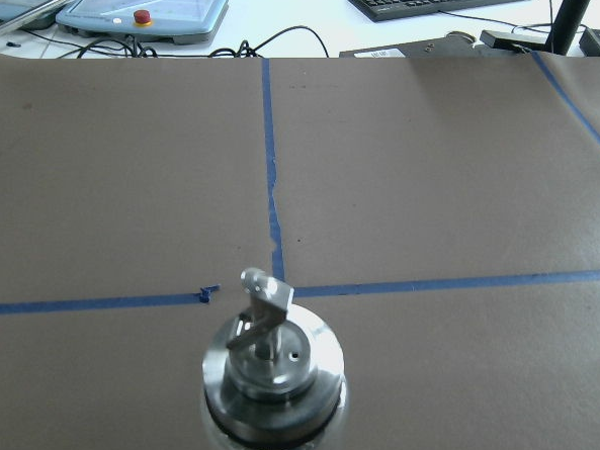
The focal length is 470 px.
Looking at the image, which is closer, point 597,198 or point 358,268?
point 358,268

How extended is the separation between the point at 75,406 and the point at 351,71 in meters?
0.523

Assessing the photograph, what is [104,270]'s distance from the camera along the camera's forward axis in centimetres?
39.7

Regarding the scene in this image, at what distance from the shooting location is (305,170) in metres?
0.499

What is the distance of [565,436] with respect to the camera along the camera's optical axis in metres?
0.318

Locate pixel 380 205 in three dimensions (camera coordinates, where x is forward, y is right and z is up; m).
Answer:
(0.468, 0.081, 0.019)

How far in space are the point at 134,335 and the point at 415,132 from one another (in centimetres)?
38.2

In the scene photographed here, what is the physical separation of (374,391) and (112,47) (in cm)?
78.1

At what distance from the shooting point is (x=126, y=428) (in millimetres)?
309

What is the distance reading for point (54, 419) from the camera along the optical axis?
311mm

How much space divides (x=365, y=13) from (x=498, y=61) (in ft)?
1.373

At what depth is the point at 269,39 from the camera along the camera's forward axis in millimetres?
898

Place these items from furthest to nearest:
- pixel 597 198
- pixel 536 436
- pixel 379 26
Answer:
pixel 379 26
pixel 597 198
pixel 536 436

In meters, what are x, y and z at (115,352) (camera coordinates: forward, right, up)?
(0.347, -0.136, -0.094)

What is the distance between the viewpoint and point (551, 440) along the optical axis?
1.034 ft

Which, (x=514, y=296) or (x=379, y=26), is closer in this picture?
(x=514, y=296)

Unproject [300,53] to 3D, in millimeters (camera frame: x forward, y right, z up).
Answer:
(874, 0, 321)

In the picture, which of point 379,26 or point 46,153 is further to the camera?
point 379,26

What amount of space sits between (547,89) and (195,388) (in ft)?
1.969

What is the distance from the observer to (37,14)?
0.869m

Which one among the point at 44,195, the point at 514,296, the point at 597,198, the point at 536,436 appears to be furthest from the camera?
the point at 597,198

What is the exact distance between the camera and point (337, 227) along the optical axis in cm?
44.4

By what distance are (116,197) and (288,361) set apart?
0.353m
